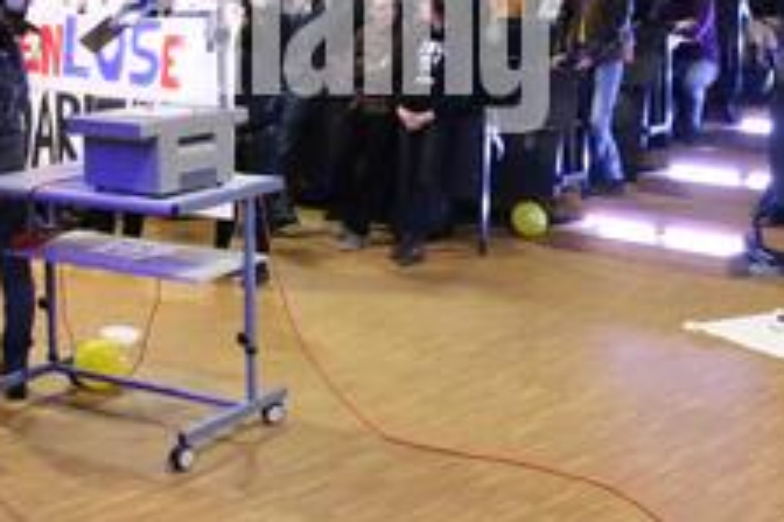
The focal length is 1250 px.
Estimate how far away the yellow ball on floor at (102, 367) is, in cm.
468.8
